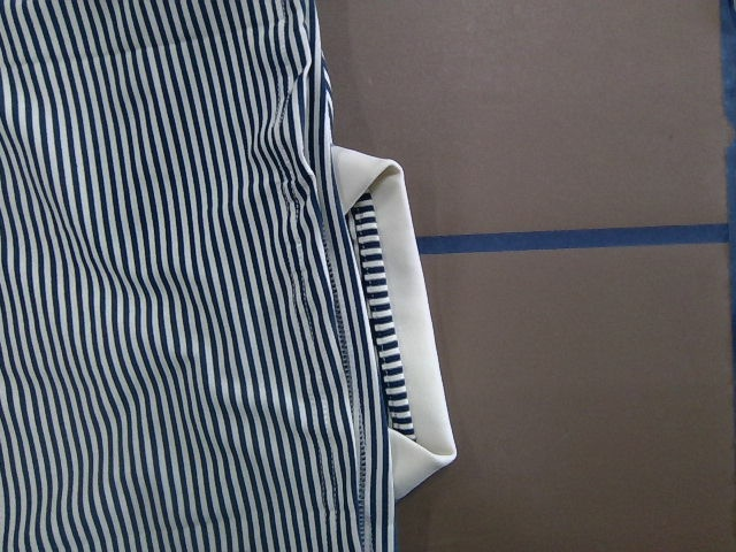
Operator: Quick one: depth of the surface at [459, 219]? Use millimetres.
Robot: Roughly 286 mm from the viewpoint.
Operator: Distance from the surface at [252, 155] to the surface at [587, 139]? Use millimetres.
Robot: About 178 mm apart.
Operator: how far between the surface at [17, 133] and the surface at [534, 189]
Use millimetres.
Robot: About 276 mm, straight-line.
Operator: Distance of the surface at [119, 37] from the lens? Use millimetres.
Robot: Estimated at 280 mm.
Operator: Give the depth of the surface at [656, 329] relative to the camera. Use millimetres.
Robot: 285 mm, roughly.
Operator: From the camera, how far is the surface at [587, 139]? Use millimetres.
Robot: 286 mm or so.
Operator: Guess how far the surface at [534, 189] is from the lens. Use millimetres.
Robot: Roughly 286 mm.
